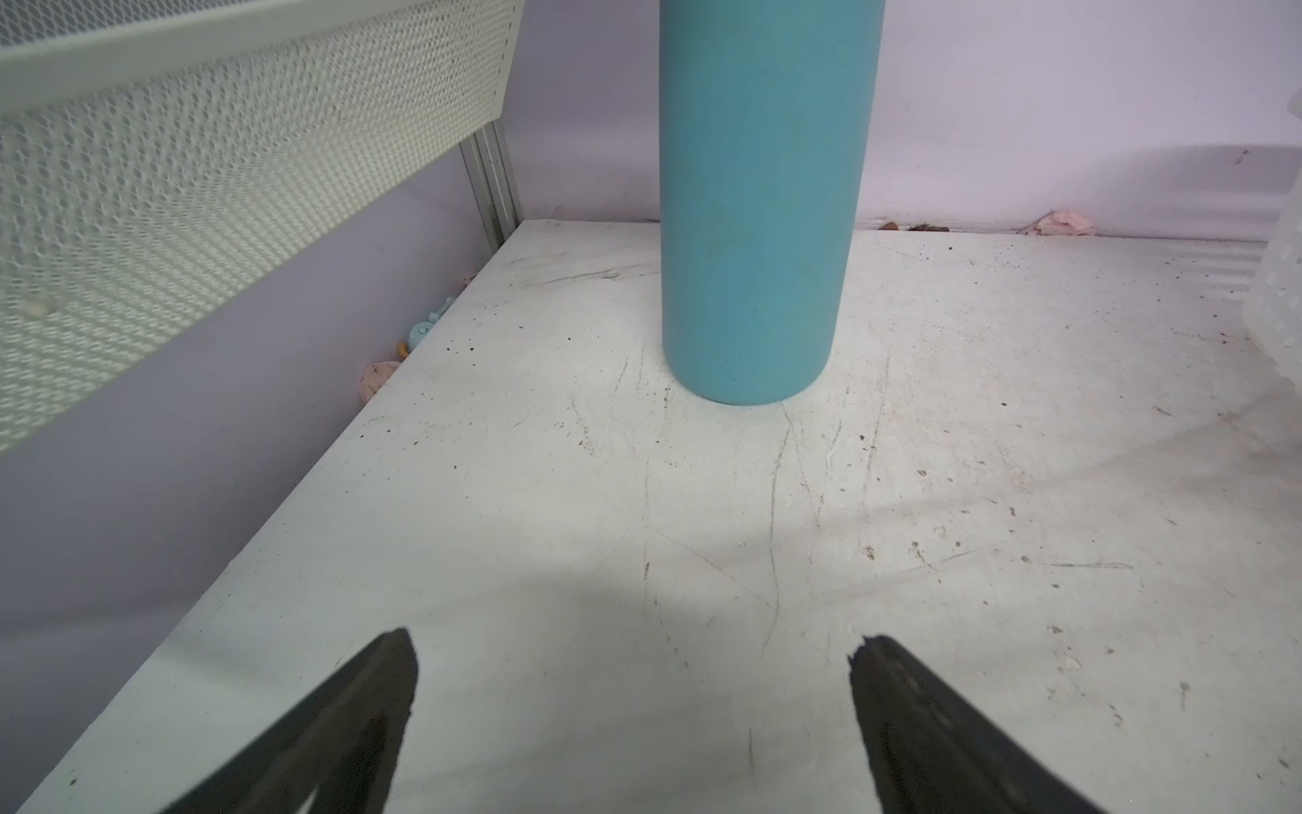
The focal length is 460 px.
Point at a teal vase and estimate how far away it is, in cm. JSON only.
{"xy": [766, 66], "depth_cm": 15.6}
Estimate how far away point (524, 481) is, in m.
0.24
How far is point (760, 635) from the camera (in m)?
0.18
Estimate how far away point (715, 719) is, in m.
0.17
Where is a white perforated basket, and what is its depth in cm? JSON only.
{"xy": [205, 128], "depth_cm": 10.1}
